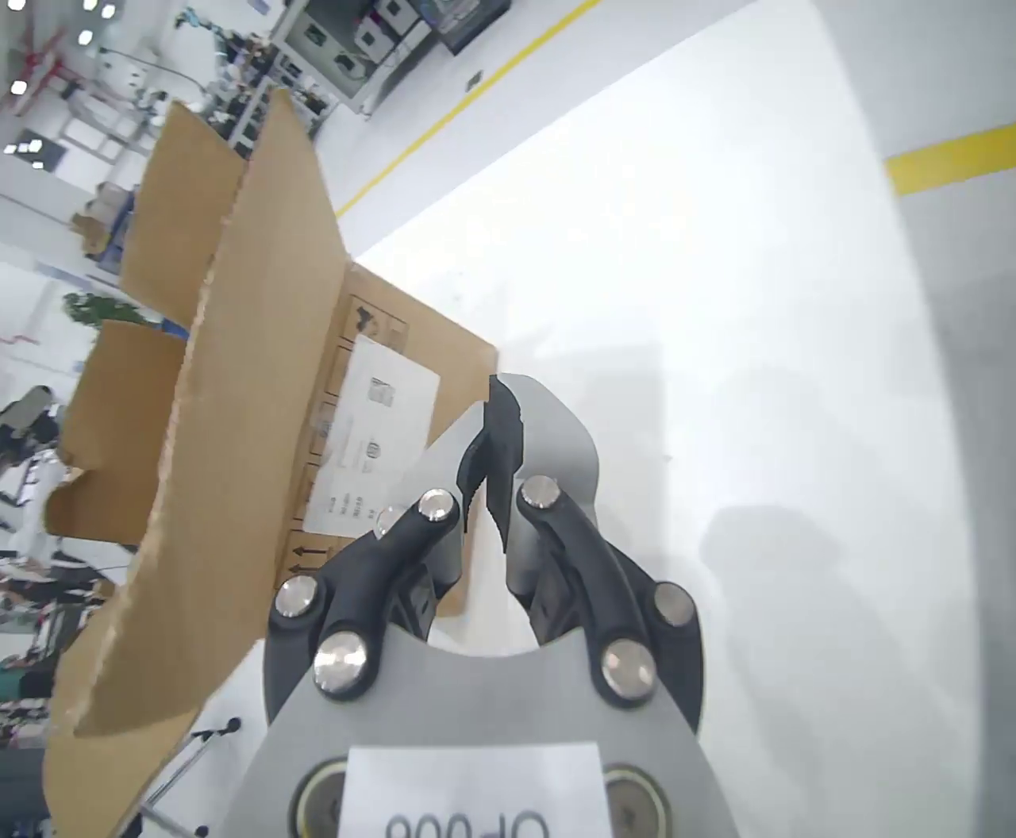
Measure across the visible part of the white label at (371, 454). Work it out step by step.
Actual size: about 13.0 cm
Edges: (349, 536), (400, 356)
Size in pixels = sqrt((400 - 349)^2 + (536 - 356)^2) = 187 px
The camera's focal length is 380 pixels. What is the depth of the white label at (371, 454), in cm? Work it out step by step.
Depth = focal length * actual size / size in pixels = 380 * 13.0 / 187 = 26.4 cm
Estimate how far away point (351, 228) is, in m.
2.632
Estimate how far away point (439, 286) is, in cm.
47.4
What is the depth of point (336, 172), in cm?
329.9
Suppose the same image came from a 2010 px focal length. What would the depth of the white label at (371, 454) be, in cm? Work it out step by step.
Depth = focal length * actual size / size in pixels = 2010 * 13.0 / 187 = 139.7 cm
